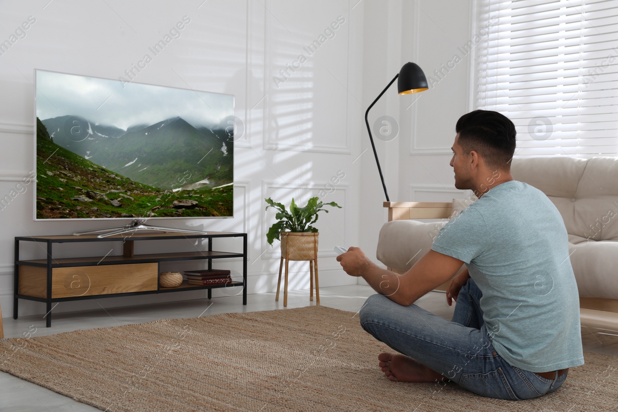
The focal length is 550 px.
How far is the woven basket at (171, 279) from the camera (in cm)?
317.6
